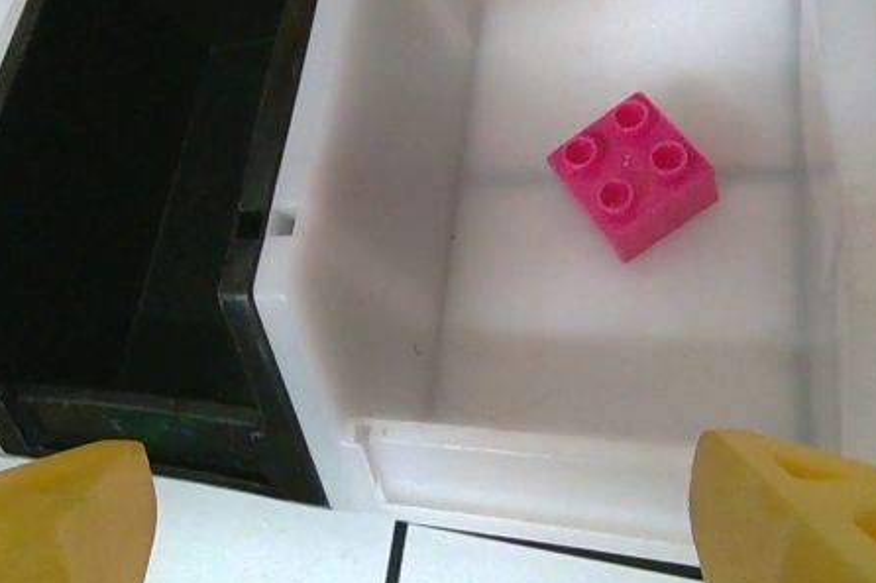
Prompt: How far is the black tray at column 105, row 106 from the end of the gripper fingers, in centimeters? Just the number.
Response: 21.9

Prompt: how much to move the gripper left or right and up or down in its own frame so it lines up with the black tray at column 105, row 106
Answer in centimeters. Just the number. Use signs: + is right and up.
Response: -10.7, -2.2

